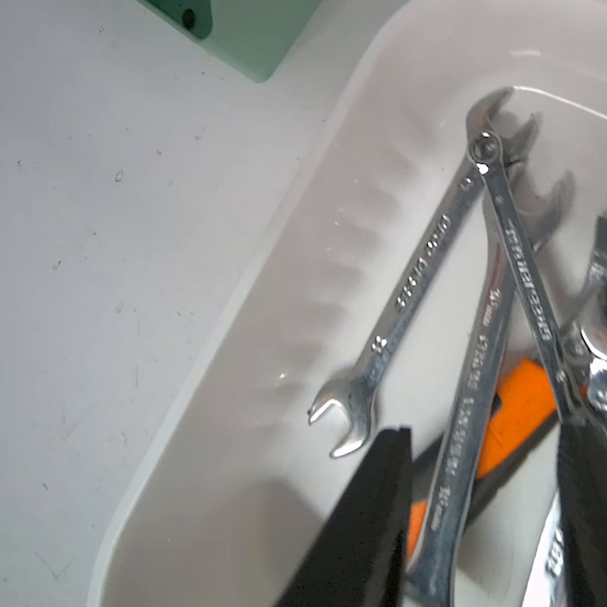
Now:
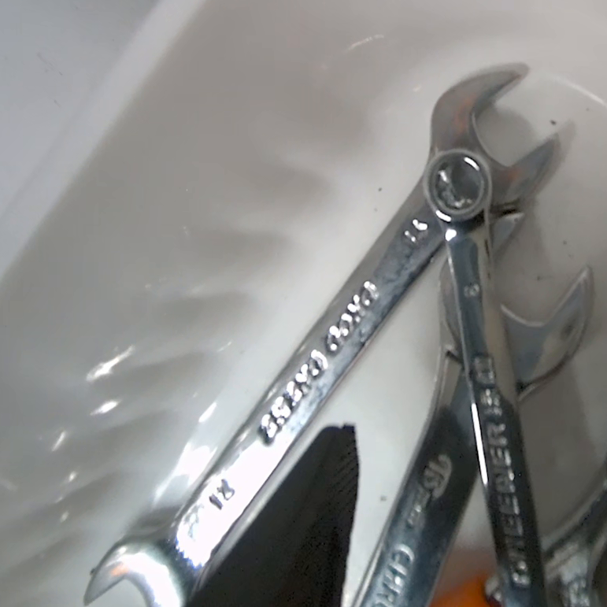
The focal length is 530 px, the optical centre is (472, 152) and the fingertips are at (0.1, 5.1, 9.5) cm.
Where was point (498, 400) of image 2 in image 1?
[521, 250]
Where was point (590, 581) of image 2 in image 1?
[585, 339]
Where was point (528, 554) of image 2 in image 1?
[548, 324]
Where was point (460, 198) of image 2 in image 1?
[487, 157]
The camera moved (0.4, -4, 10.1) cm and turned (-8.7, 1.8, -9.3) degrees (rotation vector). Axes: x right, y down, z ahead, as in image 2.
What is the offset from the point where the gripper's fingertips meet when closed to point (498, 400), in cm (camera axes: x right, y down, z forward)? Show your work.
Match in image 1: (521, 250)
Lens distortion: small
With the camera's turn undone = (521, 250) rotated by (8.7, -1.8, 9.3) degrees = (494, 174)
Shift in y = 174 - 400 = -226 px
Pixels from centre = 174 - 152 = 22 px
Depth = (focal length * move down - pixels from centre * move ahead) / shift = (530 * (-4) - 22 * 10.1) / (-226) = (-2120 - 222.2) / (-226) = -2342.2 / (-226) = 10.4 cm
Right of the camera ~ 0.5 cm
Down from the camera ~ 4.5 cm
From the fingertips = (right, down, depth) - fingertips = (0.5, 4.5, 10.4) - (0.1, 5.1, 9.5) = (0.4, -0.6, 0.9) cm
If I closed now, would that point be between the fingertips? maybe
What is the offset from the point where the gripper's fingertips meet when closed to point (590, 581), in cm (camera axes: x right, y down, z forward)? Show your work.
Match in image 1: (585, 339)
Lens distortion: small
With the camera's turn undone = (585, 339) rotated by (8.7, -1.8, 9.3) degrees = (540, 266)
Shift in y = 266 - 581 = -315 px
Pixels from centre = 266 - 152 = 114 px
Depth = (focal length * move down - pixels from centre * move ahead) / shift = (530 * (-4) - 114 * 10.1) / (-315) = (-2120 - 1151.4) / (-315) = -3271.4 / (-315) = 10.4 cm
Right of the camera ~ 2.3 cm
Down from the camera ~ 7.9 cm
From the fingertips = (right, down, depth) - fingertips = (2.3, 7.9, 10.4) - (0.1, 5.1, 9.5) = (2.2, 2.8, 0.9) cm
If I closed now, would that point be between the fingertips? no
